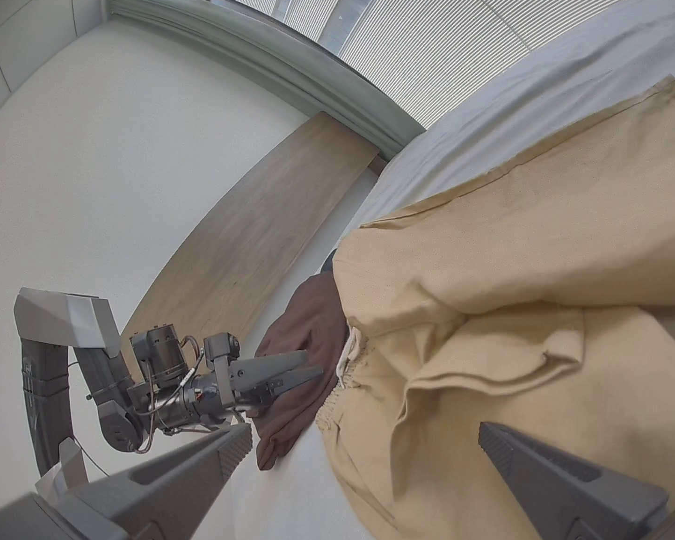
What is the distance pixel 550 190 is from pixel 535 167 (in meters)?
0.052

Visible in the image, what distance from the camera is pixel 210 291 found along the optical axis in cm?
82.6

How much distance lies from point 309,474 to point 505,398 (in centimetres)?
22.9

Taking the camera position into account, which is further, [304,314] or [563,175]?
[304,314]

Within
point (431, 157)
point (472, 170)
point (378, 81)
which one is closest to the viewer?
point (472, 170)

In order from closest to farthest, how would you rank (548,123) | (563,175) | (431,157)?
(563,175) → (548,123) → (431,157)

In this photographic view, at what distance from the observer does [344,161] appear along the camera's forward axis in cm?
117.3

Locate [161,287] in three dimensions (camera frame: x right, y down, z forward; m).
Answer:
(-0.637, 0.046, 0.779)

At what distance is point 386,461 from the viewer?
5.24 inches

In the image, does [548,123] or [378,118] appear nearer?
[548,123]

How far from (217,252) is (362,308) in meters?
0.834

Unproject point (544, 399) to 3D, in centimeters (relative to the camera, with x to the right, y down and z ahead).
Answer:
(7.5, 4.5, 6.0)

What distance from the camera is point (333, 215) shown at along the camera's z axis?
3.616ft

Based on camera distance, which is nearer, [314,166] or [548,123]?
[548,123]

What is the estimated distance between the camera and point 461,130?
1.678 ft

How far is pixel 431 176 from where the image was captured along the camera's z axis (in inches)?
17.69

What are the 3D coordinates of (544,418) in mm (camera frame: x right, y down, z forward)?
(74, 51, 57)

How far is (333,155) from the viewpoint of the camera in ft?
3.819

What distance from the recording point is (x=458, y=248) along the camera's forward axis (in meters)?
0.215

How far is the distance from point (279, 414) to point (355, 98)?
128.3 centimetres

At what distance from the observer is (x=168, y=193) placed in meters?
0.895

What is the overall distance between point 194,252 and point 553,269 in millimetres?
990

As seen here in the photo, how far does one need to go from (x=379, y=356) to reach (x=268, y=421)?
238 mm
